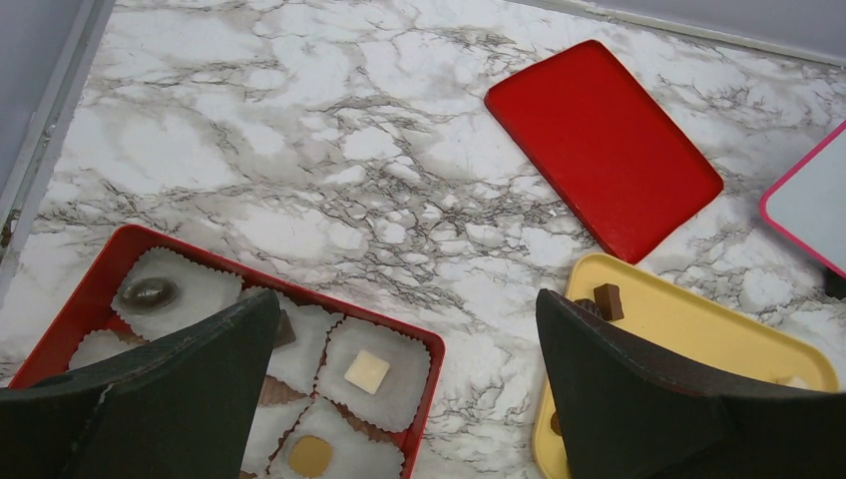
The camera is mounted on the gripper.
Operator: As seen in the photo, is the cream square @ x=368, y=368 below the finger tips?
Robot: Yep.
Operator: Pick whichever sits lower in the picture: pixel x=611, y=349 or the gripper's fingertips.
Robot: Pixel x=611, y=349.
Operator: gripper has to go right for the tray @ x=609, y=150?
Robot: Yep.
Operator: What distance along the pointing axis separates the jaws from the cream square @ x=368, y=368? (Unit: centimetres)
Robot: 6.2
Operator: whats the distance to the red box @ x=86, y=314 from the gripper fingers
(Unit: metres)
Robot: 0.273
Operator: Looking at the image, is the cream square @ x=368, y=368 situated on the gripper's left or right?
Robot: left
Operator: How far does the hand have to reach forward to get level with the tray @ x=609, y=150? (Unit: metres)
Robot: 0.322
